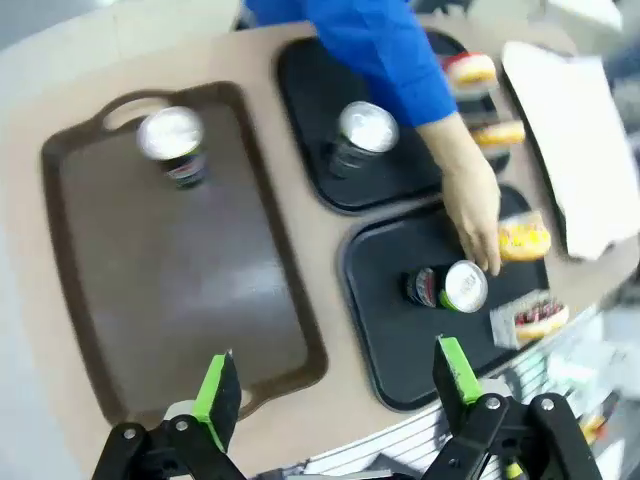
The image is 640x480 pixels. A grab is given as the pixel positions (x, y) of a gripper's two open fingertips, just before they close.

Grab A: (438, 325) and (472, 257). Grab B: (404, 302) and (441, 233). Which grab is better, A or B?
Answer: A

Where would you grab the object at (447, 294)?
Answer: [[450, 318], [452, 254]]

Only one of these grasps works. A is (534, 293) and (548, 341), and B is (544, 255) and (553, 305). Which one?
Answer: A

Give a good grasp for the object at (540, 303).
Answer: [[540, 289], [551, 338]]

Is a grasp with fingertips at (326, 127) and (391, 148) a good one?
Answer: Yes

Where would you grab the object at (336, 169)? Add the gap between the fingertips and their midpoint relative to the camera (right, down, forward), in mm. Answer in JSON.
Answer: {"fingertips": [[333, 114], [386, 160]], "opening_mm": 76, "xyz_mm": [43, -116, 377]}

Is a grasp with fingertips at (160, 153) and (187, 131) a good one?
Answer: No

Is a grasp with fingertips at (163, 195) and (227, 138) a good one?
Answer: No

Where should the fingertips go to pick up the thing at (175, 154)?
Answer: [[142, 160], [207, 129]]

